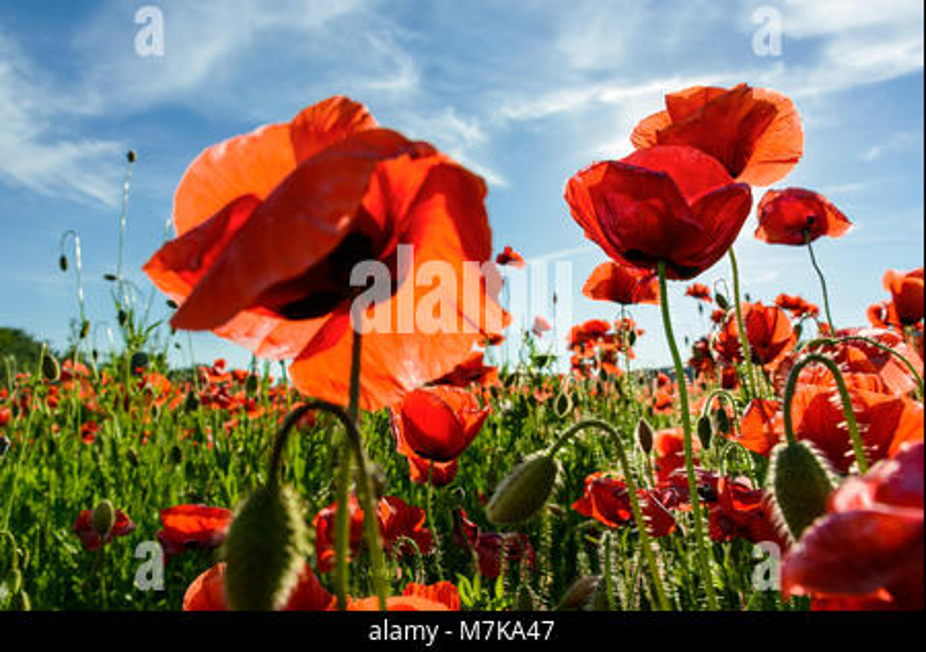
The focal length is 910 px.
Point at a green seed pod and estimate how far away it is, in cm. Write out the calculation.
Location: (264, 550)
Edge pixels: (250, 609), (278, 488)
Span in pixels = √((278 − 250)² + (609 − 488)²) = 124 px
Actual span ≈ 2.4 cm
Distance from the camera = focal length × actual span / span in pixels = 910 × 2.4 / 124 = 17.6 cm
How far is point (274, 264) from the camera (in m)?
0.171
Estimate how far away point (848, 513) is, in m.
0.144
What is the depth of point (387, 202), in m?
0.212
